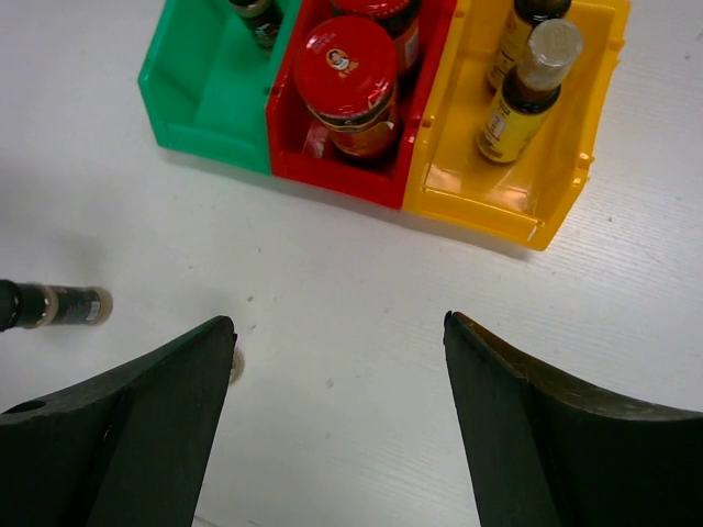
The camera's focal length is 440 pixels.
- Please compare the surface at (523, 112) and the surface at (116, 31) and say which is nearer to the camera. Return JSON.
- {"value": "surface at (523, 112)"}
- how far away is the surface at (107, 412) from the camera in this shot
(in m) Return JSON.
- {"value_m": 0.074}
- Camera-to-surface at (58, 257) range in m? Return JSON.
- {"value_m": 0.451}
